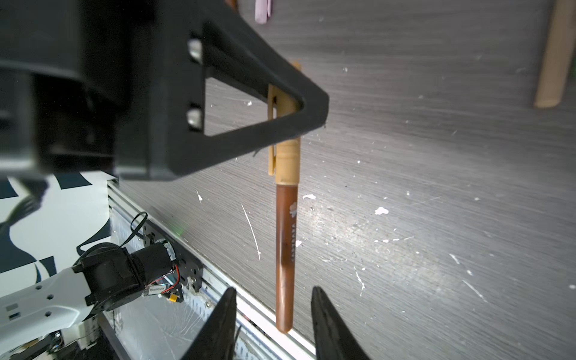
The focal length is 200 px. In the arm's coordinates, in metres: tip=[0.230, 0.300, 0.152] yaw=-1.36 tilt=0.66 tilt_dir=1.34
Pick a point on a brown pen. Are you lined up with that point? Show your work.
Brown pen: pixel (283, 159)
Where the gripper would land if it went straight down: (293, 281)
Offset right in the picture ≈ -0.008 m
Offset up in the picture ≈ 0.058 m
Picture right, in the arm's axes = (cos(yaw), sin(yaw)) = (cos(-1.36), sin(-1.36)) = (0.209, -0.978)
Picture up, in the arm's axes = (-sin(yaw), cos(yaw)) = (0.978, 0.209)
Move = offset right · picture right + offset up · picture up = -0.008 · (0.209, -0.978) + 0.058 · (0.978, 0.209) = (0.055, 0.020) m
Goal = tip + move = (0.230, 0.300) + (0.055, 0.020) = (0.285, 0.320) m
Distance to move = √(0.055² + 0.020²) = 0.059 m
Lined up (within 0.02 m)? 0.059 ≥ 0.02, so no
